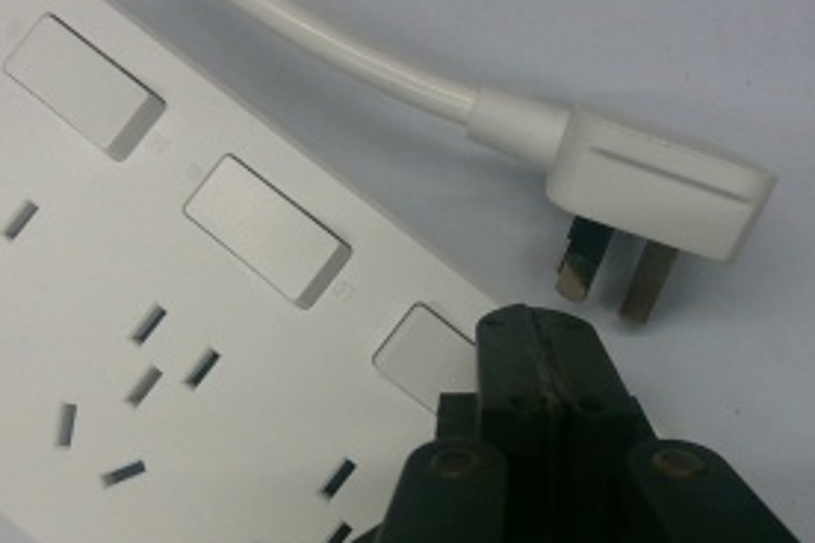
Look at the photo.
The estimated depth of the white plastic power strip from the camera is 11.4 cm.
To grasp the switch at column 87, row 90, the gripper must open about 1.4 cm.
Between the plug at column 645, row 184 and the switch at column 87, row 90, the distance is 10.0 cm.
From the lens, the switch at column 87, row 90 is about 11.6 cm away.
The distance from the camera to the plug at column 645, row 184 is 10.3 cm.
